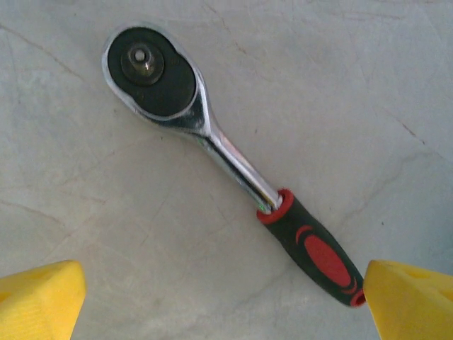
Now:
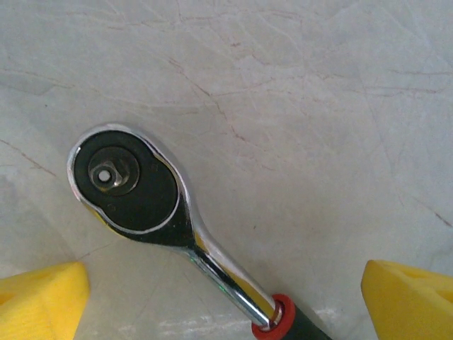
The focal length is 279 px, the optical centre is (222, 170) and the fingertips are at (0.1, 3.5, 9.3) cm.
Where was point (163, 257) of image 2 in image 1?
[178, 156]
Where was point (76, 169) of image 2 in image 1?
[109, 59]
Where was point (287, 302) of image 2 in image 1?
[285, 193]
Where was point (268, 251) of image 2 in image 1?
[268, 153]
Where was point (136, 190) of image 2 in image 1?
[161, 81]
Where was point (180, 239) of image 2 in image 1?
[197, 125]
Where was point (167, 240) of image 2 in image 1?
[186, 126]
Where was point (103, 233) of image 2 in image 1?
[127, 133]
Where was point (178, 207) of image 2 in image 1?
[196, 97]
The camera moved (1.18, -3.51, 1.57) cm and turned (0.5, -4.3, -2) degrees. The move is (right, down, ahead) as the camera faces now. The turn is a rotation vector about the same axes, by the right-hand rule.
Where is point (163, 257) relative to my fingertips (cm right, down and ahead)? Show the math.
Same point in image 1: (178, 156)
Lens distortion: small
Corrected for the turn = (178, 156) rotated by (-0.5, 4.3, 2) degrees = (200, 157)
Parallax in y = 157 - 257 = -100 px
Pixels from centre = 157 - 170 = -13 px
Depth = (focal length * move down - pixels from centre * move ahead) / parallax = (279 * (-3.51) - (-13) * 1.57) / (-100) = (-979.29 - (-20.41)) / (-100) = -958.88 / (-100) = 9.6 cm
Right of the camera = (x - centre x) * depth / focal length = (163 - 222) * 9.6 / 279 = -2.0 cm
Down from the camera = (y - centre y) * depth / focal length = (257 - 170) * 9.6 / 279 = 3.0 cm
Offset = (right, down, depth) - fingertips = (-2.0, 3.0, 9.6) - (0.1, 3.5, 9.3) = (-2.1, -0.5, 0.3) cm
Between the fingers? maybe
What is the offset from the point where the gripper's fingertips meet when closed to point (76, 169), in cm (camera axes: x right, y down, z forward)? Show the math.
Same point in image 1: (109, 59)
Lens distortion: small
Corrected for the turn = (109, 59) rotated by (-0.5, 4.3, 2) degrees = (137, 61)
Parallax in y = 61 - 169 = -108 px
Pixels from centre = 61 - 170 = -109 px
Depth = (focal length * move down - pixels from centre * move ahead) / parallax = (279 * (-3.51) - (-109) * 1.57) / (-108) = (-979.29 - (-171.13)) / (-108) = -808.16 / (-108) = 7.5 cm
Right of the camera = (x - centre x) * depth / focal length = (76 - 222) * 7.5 / 279 = -3.9 cm
Down from the camera = (y - centre y) * depth / focal length = (169 - 170) * 7.5 / 279 = 0.0 cm
Offset = (right, down, depth) - fingertips = (-3.9, 0.0, 7.5) - (0.1, 3.5, 9.3) = (-4.0, -3.5, -1.8) cm
Between the fingers? no
